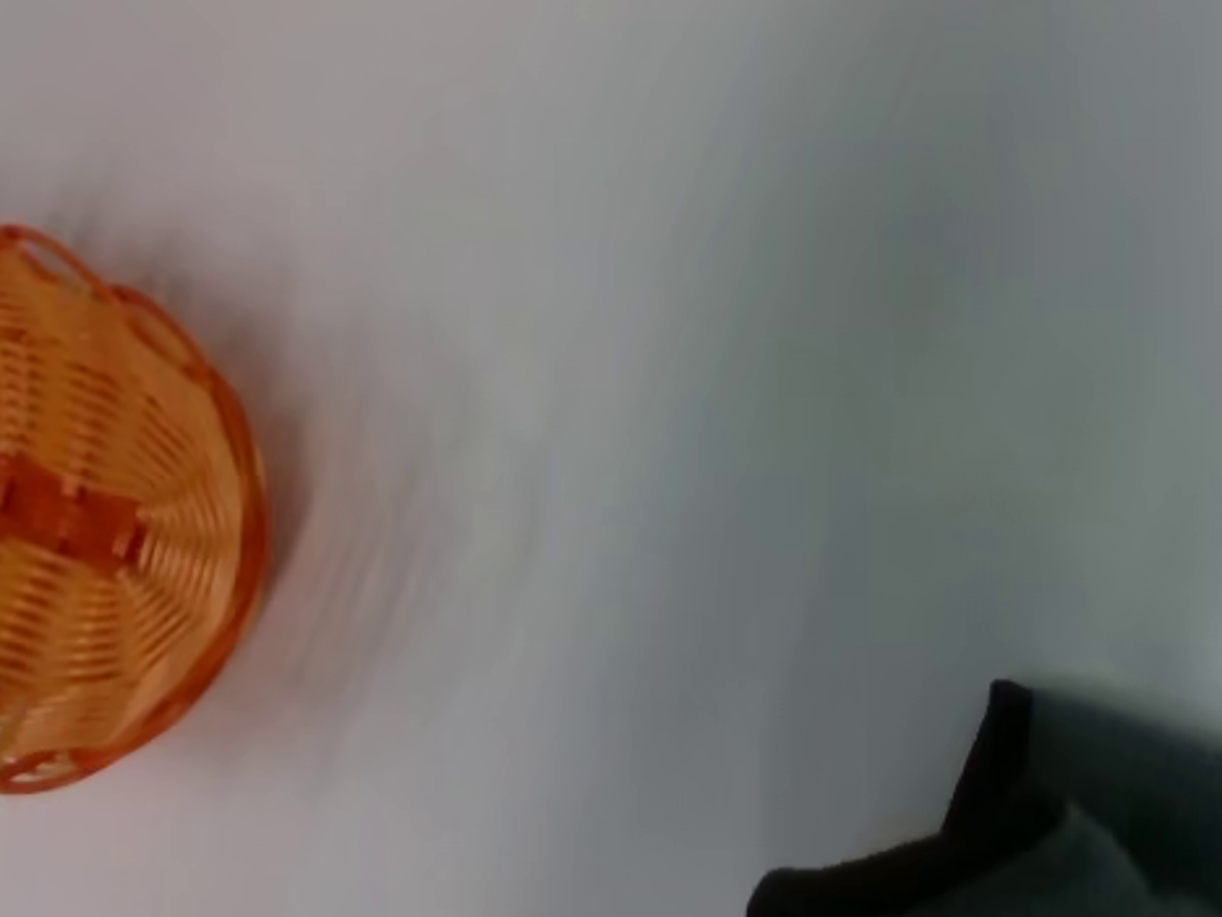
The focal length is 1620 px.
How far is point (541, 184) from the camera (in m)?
0.32
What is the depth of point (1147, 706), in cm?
30.3
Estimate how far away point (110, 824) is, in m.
0.33
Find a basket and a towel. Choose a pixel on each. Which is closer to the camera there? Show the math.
Basket: at (90, 628), depth ≈ 31.1 cm
Towel: at (1129, 892), depth ≈ 26.3 cm
Comparison: 26.3 < 31.1
Closer to the camera: towel
